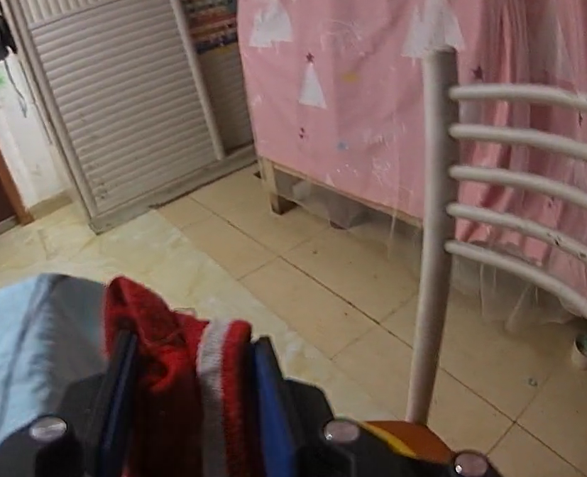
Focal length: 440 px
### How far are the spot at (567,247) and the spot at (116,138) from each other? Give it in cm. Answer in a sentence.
The direct distance between the spot at (567,247) and the spot at (116,138) works out to 191.9 centimeters.

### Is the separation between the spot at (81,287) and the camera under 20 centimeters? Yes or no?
No

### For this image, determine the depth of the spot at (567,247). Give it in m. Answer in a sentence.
Looking through the camera, the spot at (567,247) is about 0.290 meters away.

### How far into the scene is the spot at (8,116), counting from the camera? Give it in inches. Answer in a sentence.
From the lens, the spot at (8,116) is about 77.6 inches away.

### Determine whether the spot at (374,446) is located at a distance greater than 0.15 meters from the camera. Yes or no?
No

